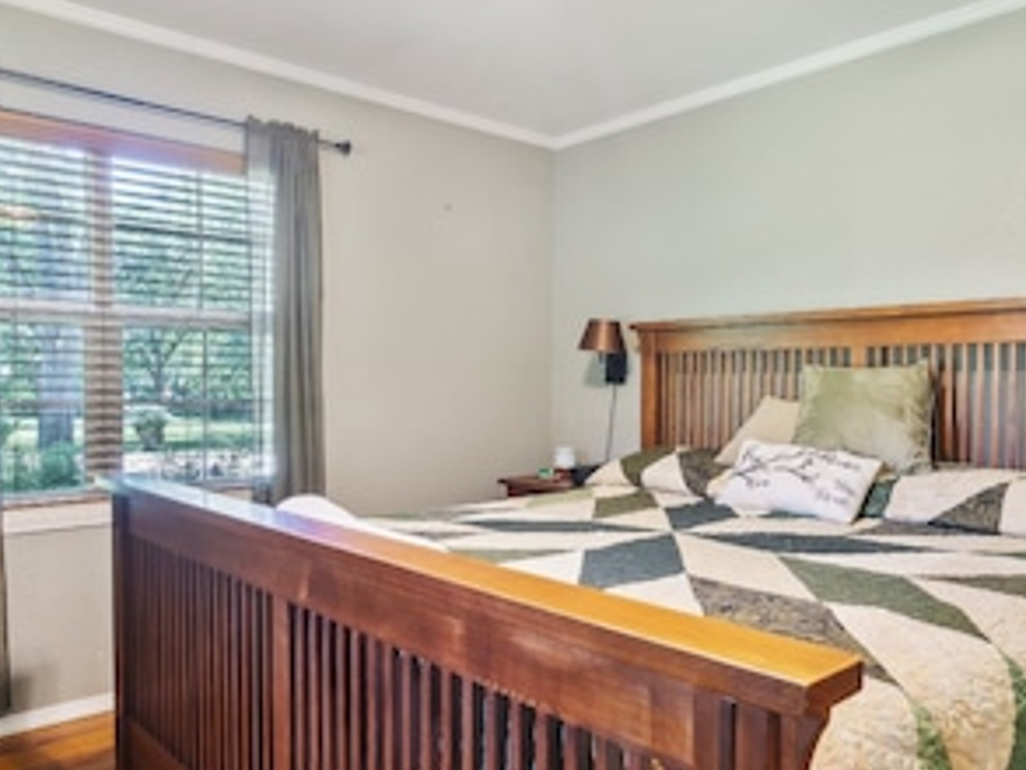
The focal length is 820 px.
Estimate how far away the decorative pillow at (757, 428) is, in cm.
300.2
